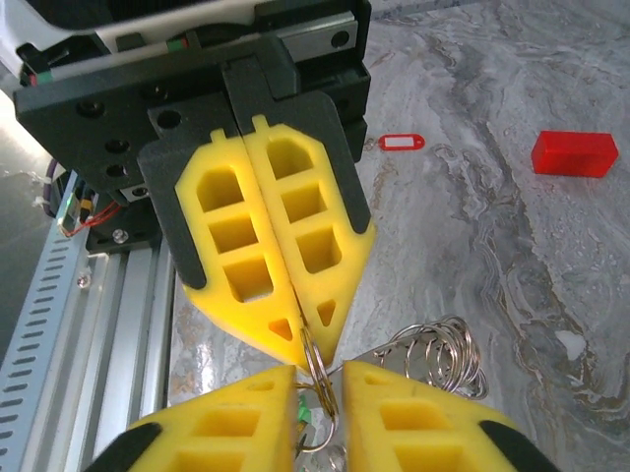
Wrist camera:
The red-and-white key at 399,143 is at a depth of 16.2 in.
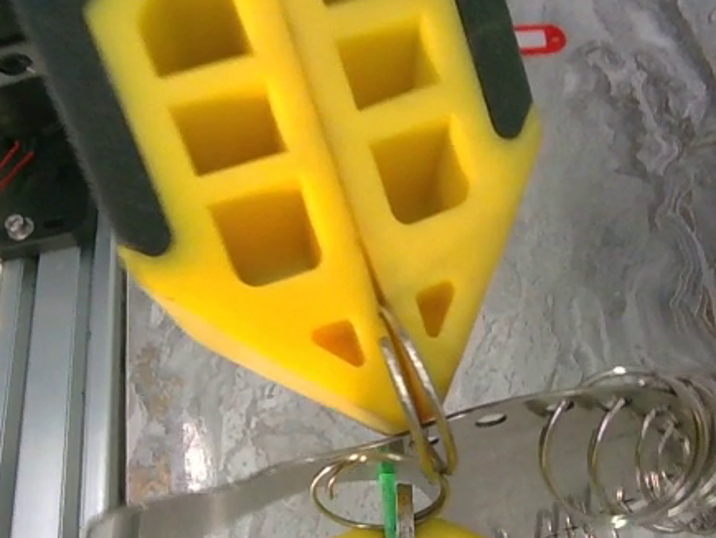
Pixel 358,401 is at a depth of 3.0 in.
